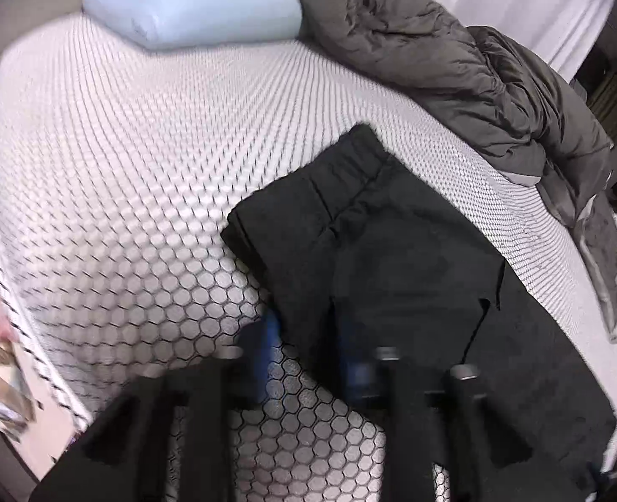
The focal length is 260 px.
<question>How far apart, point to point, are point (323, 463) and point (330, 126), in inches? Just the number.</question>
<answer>12.5</answer>
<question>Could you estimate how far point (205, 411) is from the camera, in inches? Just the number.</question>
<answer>2.1</answer>
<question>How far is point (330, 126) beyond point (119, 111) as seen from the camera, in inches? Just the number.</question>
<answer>4.0</answer>
